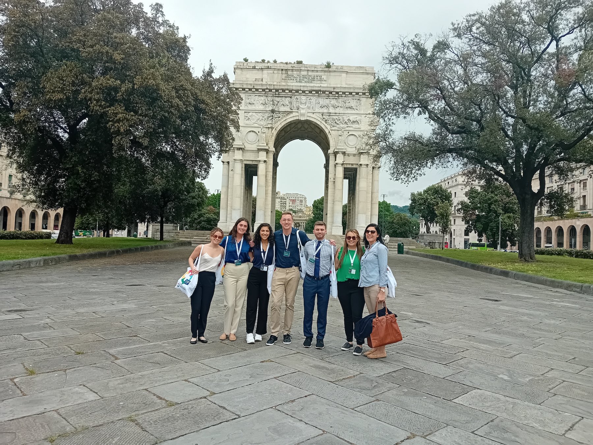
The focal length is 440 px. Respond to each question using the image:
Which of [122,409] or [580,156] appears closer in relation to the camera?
[122,409]

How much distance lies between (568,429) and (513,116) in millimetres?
17934

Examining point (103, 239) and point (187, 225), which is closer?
point (103, 239)

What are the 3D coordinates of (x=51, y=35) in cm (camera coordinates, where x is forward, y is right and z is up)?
(1678, -939, 717)

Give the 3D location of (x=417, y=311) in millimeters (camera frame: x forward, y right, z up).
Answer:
(8555, 2370, -1744)

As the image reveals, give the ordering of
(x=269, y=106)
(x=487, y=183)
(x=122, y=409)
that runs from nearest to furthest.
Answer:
(x=122, y=409) → (x=487, y=183) → (x=269, y=106)

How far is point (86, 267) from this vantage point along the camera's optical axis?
49.0 ft

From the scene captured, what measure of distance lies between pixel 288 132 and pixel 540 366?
3922 cm

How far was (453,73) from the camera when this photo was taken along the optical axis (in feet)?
64.4

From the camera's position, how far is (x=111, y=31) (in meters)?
16.2

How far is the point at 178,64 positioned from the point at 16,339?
15.1 metres

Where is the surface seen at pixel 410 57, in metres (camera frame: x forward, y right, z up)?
(20.84, 5.43, 7.85)

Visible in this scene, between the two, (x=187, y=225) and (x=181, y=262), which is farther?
(x=187, y=225)

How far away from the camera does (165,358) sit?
494 cm

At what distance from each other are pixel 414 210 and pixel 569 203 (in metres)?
47.5

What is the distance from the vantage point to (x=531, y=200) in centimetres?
2061

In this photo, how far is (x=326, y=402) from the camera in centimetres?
375

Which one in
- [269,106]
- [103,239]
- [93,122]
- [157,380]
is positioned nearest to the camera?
[157,380]

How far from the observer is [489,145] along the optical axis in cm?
1750

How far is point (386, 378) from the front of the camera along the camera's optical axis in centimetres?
446

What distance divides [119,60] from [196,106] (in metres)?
3.67

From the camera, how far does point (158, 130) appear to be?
1741 centimetres

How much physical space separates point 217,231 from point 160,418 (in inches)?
114
